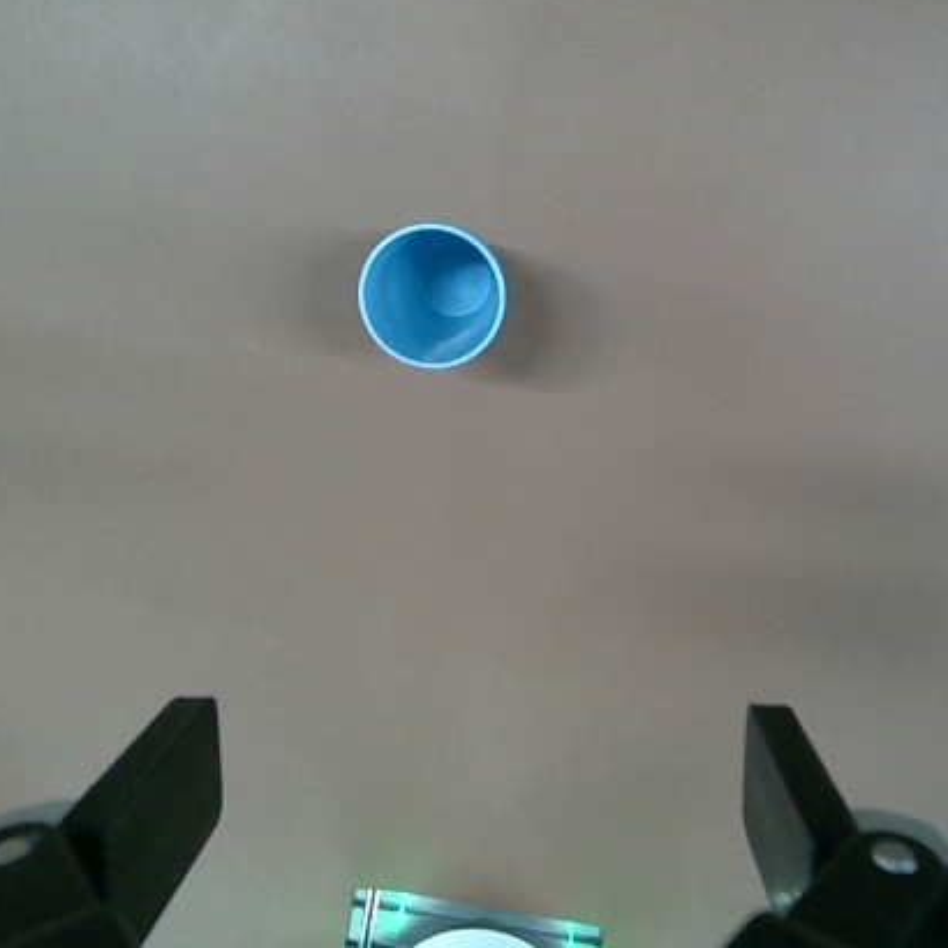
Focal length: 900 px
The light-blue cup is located 44.2 cm from the end effector's fingertips.
